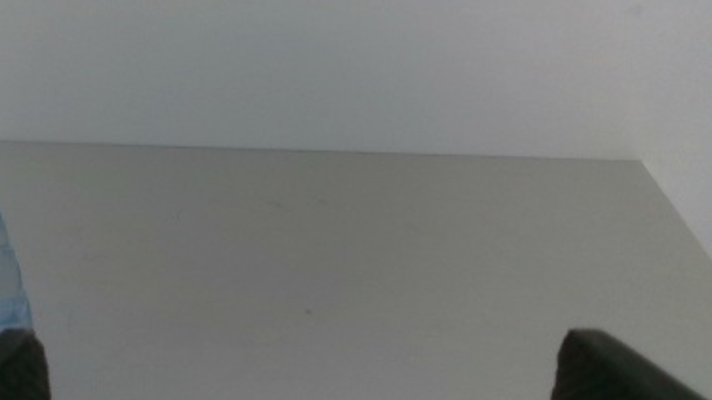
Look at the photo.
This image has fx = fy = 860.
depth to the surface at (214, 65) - 62.8 cm.
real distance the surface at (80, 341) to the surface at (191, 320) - 5.8 cm.
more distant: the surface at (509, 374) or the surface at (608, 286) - The surface at (608, 286).
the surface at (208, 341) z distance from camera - 43.3 cm.
